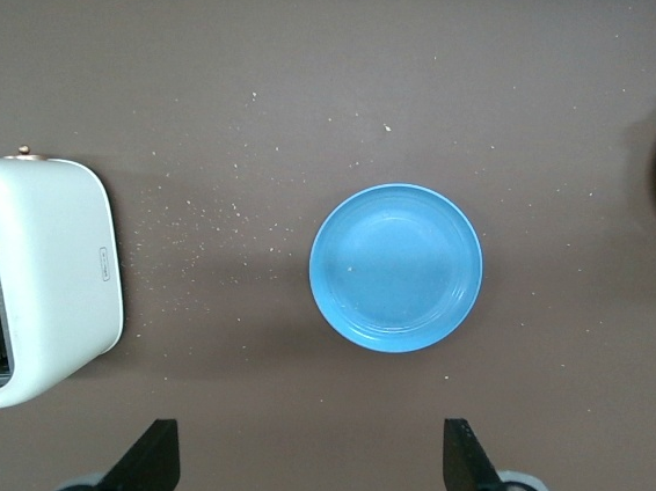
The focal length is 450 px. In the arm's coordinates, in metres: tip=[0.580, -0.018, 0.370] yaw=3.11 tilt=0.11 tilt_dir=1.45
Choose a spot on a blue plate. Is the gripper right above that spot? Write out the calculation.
Blue plate: pixel (395, 264)
Where the gripper would land: (335, 249)
Error right in the image ≈ 0.070 m
Error up in the image ≈ -0.020 m
Image right, in the arm's axes = (cos(yaw), sin(yaw)) = (cos(3.11), sin(3.11)) = (-1.000, 0.032)
Image up, in the arm's axes = (-sin(yaw), cos(yaw)) = (-0.032, -1.000)
Move = error right × image right + error up × image up = 0.070 × (-1.000, 0.032) + (-0.020) × (-0.032, -1.000) = (-0.069, 0.022) m
Target = tip + move = (0.580, -0.018) + (-0.069, 0.022) = (0.511, 0.004) m
Length of the move = √((-0.069)² + 0.022²) = 0.072 m
Lined up (within 0.02 m)? 0.072 ≥ 0.02, so no
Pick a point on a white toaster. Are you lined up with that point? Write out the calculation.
White toaster: pixel (44, 300)
Where the gripper would land: (335, 249)
Error right in the image ≈ -0.255 m
Error up in the image ≈ -0.017 m
Image right, in the arm's axes = (cos(yaw), sin(yaw)) = (cos(3.11), sin(3.11)) = (-1.000, 0.032)
Image up, in the arm's axes = (-sin(yaw), cos(yaw)) = (-0.032, -1.000)
Move = error right × image right + error up × image up = -0.255 × (-1.000, 0.032) + (-0.017) × (-0.032, -1.000) = (0.256, 0.009) m
Target = tip + move = (0.580, -0.018) + (0.256, 0.009) = (0.836, -0.009) m
Length of the move = √(0.256² + 0.009²) = 0.256 m
Lined up (within 0.02 m)? 0.256 ≥ 0.02, so no
